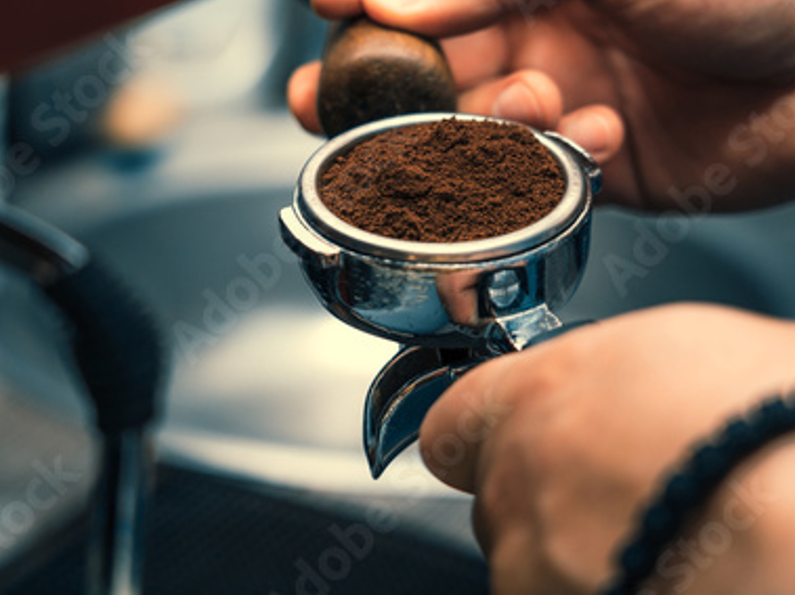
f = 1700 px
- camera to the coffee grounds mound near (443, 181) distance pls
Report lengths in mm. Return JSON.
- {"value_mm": 414}
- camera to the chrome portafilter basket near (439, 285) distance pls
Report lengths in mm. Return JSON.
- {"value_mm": 383}
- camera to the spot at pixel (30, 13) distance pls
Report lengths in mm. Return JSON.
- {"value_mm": 410}
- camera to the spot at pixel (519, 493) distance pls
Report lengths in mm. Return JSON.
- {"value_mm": 367}
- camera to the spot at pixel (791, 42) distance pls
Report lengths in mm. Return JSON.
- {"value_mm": 618}
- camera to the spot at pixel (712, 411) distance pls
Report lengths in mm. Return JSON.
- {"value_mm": 335}
